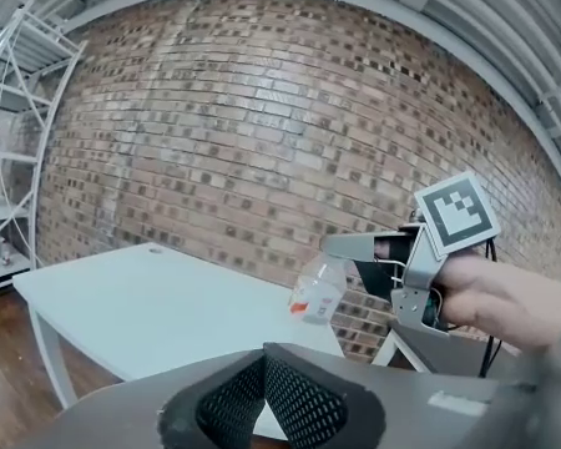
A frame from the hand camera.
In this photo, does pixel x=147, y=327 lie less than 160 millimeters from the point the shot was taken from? no
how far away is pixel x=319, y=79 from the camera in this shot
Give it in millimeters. roughly 741 millimeters
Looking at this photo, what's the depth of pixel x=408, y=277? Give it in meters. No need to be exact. roughly 0.16 meters
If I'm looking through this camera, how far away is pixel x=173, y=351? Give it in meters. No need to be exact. roughly 0.25 meters
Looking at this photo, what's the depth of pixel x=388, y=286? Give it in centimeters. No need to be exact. roughly 21 centimeters
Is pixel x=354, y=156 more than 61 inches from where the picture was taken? no
